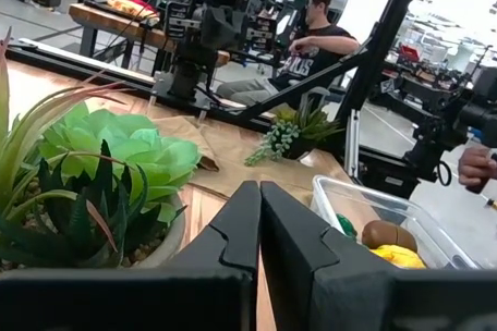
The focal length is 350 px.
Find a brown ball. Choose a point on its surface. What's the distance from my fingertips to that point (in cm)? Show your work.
Where the fingertips would meet: at (264, 200), depth ≈ 11.0 cm
Brown ball: at (380, 233), depth ≈ 44.1 cm
Ahead = object depth - fingertip depth = 44.1 - 11.0 = 33.1 cm
Right of the fingertips ≈ 17.7 cm
Down from the fingertips ≈ 10.1 cm
Distance = sqrt(ahead^2 + right^2 + down^2) = sqrt(33.1^2 + 17.7^2 + 10.1^2) = 38.9 cm
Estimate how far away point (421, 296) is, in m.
0.036
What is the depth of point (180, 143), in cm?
21.5
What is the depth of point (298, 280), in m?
0.068
